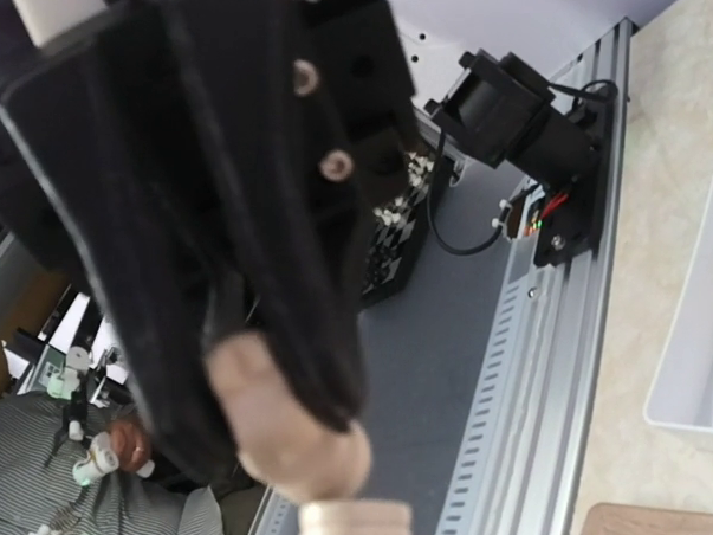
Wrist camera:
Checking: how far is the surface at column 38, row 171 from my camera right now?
That's 0.089 meters.
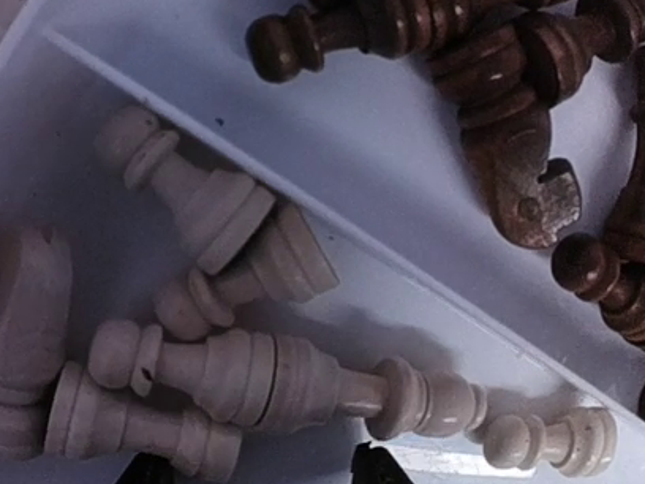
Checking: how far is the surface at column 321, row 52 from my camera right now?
That's 0.079 meters.
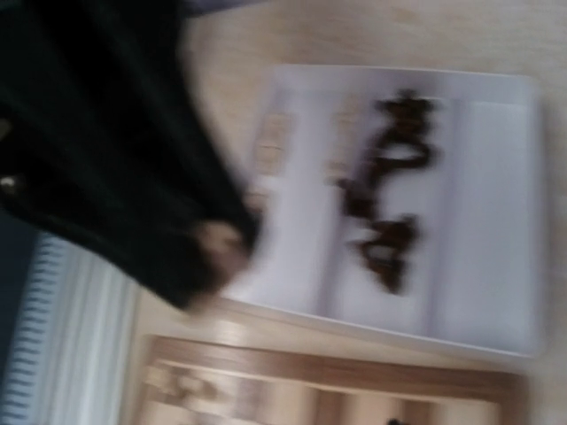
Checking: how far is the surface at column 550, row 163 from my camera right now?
That's 0.375 meters.
